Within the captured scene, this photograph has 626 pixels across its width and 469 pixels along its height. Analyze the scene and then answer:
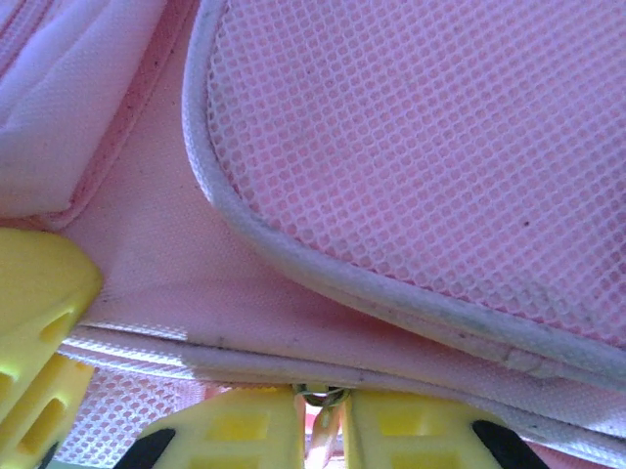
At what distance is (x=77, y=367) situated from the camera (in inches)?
3.03

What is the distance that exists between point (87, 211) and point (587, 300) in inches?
3.84

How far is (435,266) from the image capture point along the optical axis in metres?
0.062

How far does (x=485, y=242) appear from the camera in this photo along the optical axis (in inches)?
2.62

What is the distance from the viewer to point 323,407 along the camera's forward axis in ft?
0.254

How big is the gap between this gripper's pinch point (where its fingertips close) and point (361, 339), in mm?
31

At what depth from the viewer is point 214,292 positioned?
73 millimetres

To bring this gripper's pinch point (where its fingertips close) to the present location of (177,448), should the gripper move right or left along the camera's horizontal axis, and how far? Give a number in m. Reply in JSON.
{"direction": "left", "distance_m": 0.023}

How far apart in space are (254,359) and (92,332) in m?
0.031

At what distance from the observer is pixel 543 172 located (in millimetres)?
70

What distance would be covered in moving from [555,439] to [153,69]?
0.380 feet

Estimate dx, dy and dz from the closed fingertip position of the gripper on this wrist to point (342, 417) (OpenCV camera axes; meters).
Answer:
(0.004, 0.002, -0.012)

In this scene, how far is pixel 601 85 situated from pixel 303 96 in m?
0.058

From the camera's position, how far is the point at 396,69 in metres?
0.073

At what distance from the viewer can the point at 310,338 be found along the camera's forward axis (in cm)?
6.8

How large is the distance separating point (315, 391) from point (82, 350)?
0.045m

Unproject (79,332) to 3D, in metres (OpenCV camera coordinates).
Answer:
(-0.044, 0.018, 0.070)

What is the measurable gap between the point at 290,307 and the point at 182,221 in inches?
1.11

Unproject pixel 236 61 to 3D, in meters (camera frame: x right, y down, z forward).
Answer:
(-0.015, -0.033, 0.071)

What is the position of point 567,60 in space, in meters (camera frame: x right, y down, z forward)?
(0.050, -0.035, 0.075)

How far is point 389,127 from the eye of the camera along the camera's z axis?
0.069 metres
